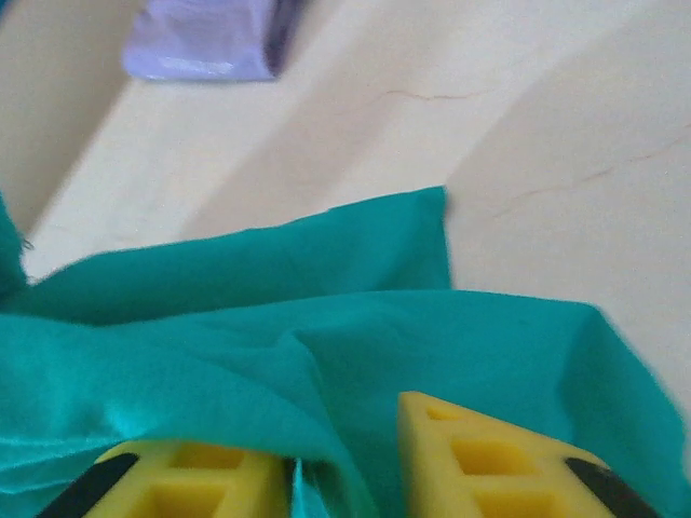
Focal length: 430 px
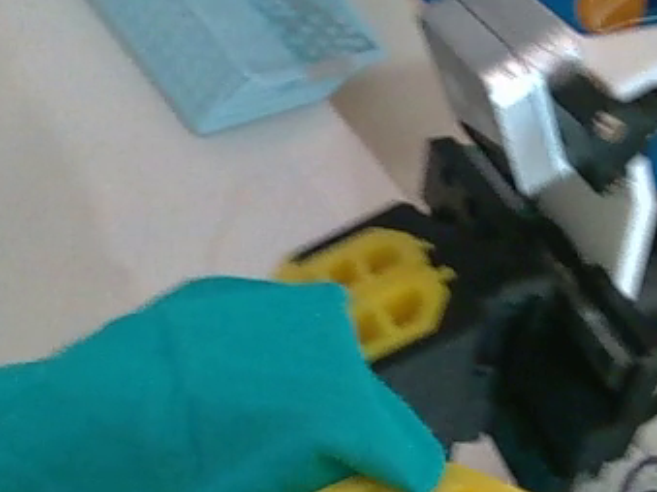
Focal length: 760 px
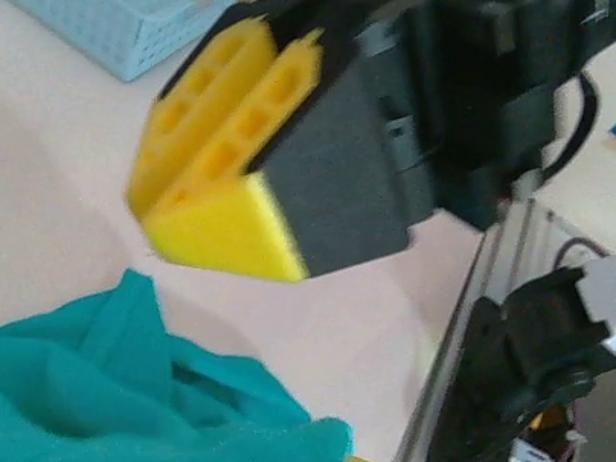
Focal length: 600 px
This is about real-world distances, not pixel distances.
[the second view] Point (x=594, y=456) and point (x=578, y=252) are 0.05m apart.
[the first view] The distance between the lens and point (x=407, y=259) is 0.29m.
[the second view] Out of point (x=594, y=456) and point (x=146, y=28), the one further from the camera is point (x=146, y=28).
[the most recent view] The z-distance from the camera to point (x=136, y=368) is 0.39m.
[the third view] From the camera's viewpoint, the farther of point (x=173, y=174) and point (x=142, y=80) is point (x=142, y=80).
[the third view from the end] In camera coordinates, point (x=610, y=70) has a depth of 0.30m.
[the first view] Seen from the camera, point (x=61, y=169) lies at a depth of 0.64m.
